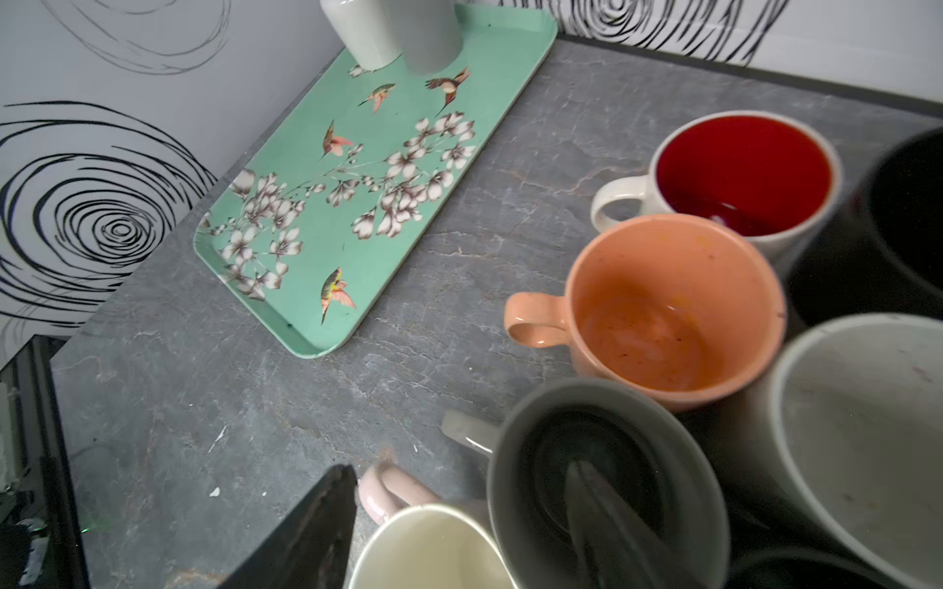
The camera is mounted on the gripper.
Query: Suppose I mirror this picture across its vertical axis. Would the handle at (x=626, y=189) then appear on the left or right?
Result: Left
Query: Rotate this image 180 degrees: would the handle at (x=626, y=189) then appear lower than the white mug at (x=433, y=547)?
Result: Yes
Query: Rotate the picture 90 degrees clockwise: which edge, bottom or top, is the mint-green tray at (x=306, y=238) now closer to?
Result: Top
Query: In a swap of the white mug at (x=433, y=547) and the handle at (x=626, y=189), is the white mug at (x=433, y=547)'s trip across the image toward the left or right?
Result: Right
Query: In a y-up frame laid over the photo, is the y component of the offset vector from the white mug at (x=433, y=547) toward the handle at (x=626, y=189) negative or positive?
Result: Positive
Query: Does a rightward nudge carry the mint-green tray at (x=306, y=238) away from the centre or toward the centre of the image?
Result: Toward the centre
